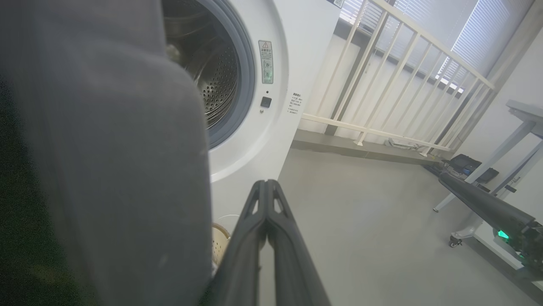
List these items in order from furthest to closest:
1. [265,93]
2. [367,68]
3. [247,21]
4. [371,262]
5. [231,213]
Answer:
[367,68]
[371,262]
[231,213]
[265,93]
[247,21]

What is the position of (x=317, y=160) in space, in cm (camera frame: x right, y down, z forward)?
(32.1, 9.8, 144.9)

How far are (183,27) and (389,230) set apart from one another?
3.661 feet

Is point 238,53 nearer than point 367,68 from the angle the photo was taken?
Yes

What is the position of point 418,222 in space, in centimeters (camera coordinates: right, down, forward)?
(79.3, 40.7, 110.5)

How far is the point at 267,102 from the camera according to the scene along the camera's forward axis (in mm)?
475

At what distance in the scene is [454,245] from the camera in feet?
3.283

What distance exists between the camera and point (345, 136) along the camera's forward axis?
1738 mm

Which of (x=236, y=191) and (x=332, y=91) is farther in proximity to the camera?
(x=332, y=91)

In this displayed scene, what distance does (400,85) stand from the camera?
1.510 metres

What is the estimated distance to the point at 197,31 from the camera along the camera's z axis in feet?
1.224

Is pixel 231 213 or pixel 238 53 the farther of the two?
pixel 231 213

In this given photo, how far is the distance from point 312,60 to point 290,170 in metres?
0.838

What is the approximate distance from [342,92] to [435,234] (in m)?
0.987

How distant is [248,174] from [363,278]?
0.550 metres

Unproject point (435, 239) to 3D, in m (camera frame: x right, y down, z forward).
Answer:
(0.823, 0.462, 1.015)

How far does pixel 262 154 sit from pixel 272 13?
30.0 centimetres

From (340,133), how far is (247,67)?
143.3 cm

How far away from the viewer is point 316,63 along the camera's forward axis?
44.9 centimetres

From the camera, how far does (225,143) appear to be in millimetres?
497

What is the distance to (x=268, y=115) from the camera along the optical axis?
0.495 m

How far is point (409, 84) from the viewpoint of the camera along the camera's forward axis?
4.860ft

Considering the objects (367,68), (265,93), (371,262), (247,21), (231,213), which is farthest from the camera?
(367,68)
